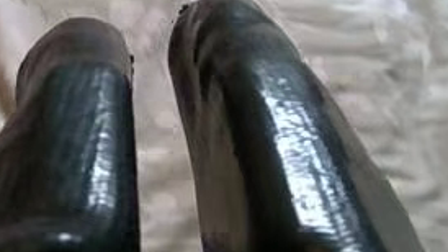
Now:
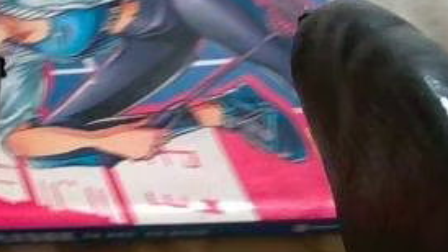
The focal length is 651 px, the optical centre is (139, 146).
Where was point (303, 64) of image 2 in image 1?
on the gripper
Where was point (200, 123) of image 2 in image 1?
out of view
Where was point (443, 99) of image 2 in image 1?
moved
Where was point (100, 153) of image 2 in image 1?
out of view
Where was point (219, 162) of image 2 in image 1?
out of view
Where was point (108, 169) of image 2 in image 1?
out of view
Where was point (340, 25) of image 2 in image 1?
on the gripper
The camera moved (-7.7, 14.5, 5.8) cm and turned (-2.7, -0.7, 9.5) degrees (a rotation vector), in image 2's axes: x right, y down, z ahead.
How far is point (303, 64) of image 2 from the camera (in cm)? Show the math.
Same point in image 1: it moves with the camera, so can't triangulate
Depth ≈ 9.8 cm
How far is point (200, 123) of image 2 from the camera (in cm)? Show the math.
Same point in image 1: out of view, so can't triangulate
Depth ≈ 25.5 cm
